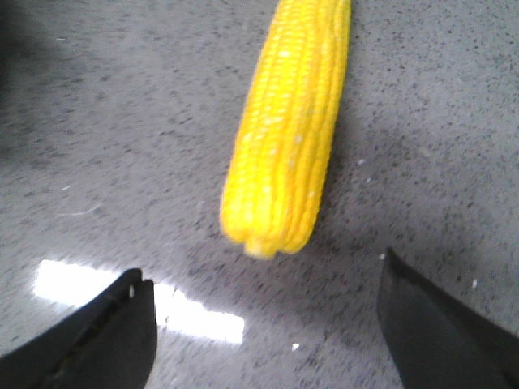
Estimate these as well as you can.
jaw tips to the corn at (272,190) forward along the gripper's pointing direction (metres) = 0.080
